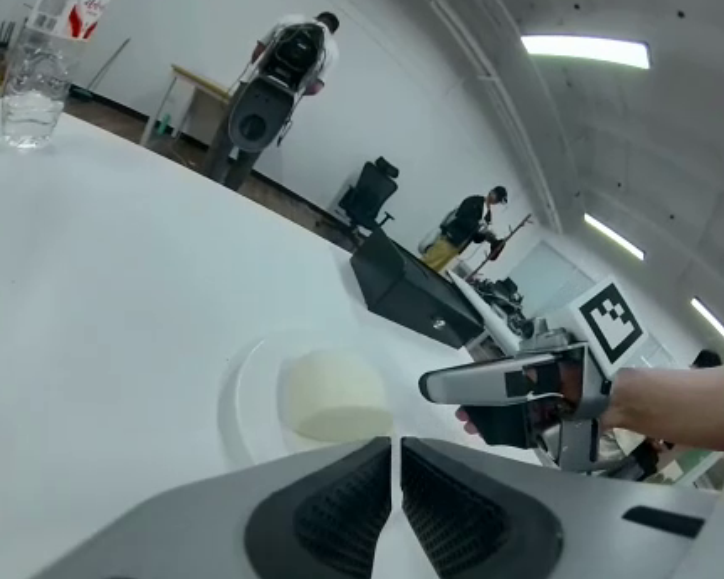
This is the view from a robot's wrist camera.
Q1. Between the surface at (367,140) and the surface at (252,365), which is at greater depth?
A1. the surface at (367,140)

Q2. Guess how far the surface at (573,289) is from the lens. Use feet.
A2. 12.5 ft

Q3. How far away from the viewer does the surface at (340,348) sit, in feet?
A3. 0.8 ft

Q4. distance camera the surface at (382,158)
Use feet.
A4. 9.8 ft

